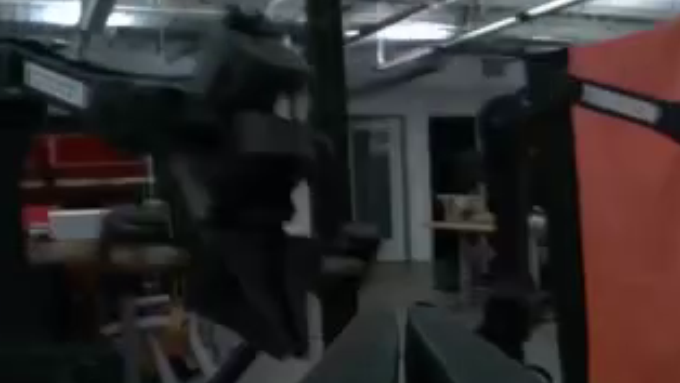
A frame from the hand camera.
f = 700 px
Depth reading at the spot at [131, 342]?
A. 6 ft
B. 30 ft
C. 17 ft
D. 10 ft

D

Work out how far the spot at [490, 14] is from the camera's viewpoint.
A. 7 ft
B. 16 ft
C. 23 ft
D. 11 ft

B

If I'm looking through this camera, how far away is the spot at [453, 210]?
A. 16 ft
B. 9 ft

A

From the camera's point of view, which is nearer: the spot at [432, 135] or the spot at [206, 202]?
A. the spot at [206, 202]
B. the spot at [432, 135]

A

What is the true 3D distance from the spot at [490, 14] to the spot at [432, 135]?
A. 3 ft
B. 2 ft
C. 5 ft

A

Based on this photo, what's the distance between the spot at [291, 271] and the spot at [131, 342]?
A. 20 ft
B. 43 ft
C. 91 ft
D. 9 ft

D

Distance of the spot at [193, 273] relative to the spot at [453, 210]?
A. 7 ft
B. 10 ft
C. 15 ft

C

